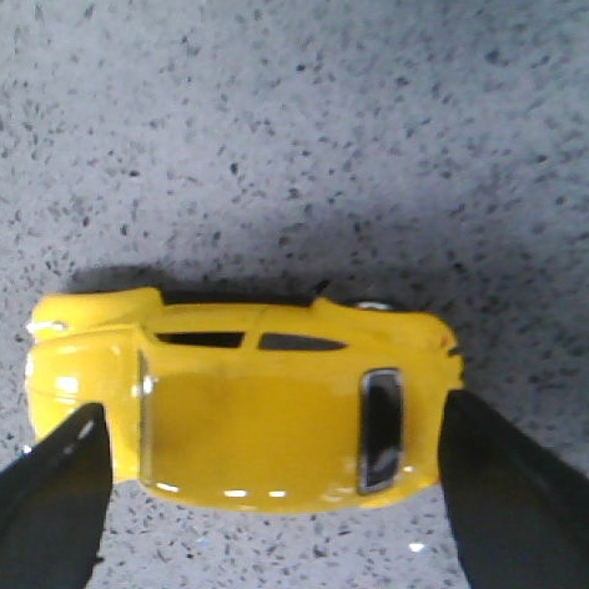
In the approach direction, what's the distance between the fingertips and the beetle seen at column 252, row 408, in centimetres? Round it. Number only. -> 1
